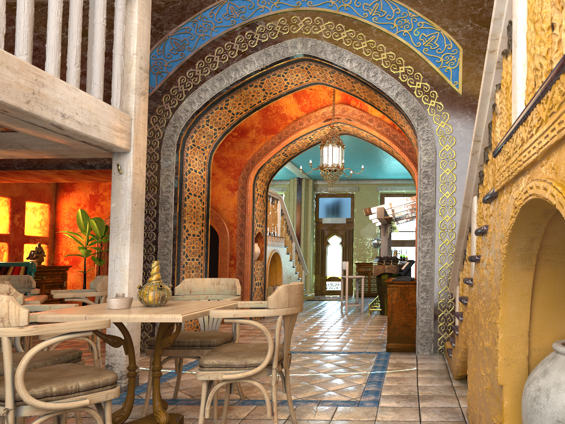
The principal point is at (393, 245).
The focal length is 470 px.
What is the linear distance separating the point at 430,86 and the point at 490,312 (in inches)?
191

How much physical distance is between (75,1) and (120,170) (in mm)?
1537

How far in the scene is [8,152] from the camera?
4.83m

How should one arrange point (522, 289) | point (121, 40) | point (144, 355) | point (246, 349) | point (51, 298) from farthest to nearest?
point (51, 298) → point (144, 355) → point (121, 40) → point (246, 349) → point (522, 289)

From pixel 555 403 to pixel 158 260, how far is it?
643 centimetres

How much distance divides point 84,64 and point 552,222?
784 cm

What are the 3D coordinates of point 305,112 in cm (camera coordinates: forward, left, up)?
(1014, 199, 288)

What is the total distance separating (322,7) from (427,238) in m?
3.82

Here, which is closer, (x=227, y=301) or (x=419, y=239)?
(x=227, y=301)

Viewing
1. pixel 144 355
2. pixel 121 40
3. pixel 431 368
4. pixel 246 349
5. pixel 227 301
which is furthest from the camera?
pixel 144 355

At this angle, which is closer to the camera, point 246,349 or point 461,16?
point 246,349

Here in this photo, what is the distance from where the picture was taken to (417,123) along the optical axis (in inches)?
269

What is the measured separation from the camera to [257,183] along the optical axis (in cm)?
1053

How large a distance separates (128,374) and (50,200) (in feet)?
29.7

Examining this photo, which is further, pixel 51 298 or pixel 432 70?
pixel 51 298

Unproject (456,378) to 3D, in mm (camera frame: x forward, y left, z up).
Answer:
(5266, -700, -1486)

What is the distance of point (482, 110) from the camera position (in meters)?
3.46

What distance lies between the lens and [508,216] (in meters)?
2.42

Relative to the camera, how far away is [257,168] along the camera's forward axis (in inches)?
401

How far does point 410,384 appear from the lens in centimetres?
509

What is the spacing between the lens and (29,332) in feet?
7.92

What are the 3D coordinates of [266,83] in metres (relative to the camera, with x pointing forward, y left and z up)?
(7.41, 2.09, 2.56)

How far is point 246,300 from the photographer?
10073 millimetres
